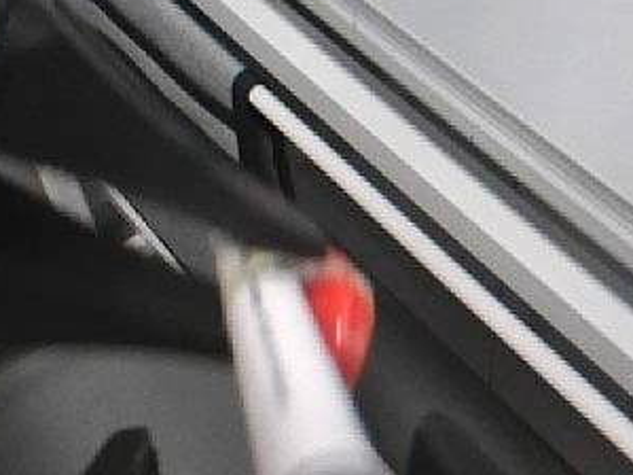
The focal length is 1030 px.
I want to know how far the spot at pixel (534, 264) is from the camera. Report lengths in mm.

Roughly 341 millimeters from the viewpoint.

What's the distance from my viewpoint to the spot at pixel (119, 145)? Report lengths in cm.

Approximately 17 centimeters.

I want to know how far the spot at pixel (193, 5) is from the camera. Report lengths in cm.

I'd say 50 centimeters.

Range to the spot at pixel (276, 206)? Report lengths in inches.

That's 7 inches.

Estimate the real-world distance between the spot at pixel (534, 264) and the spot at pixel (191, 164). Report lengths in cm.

Close to 19 centimeters.

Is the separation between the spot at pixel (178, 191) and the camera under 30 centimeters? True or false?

True.

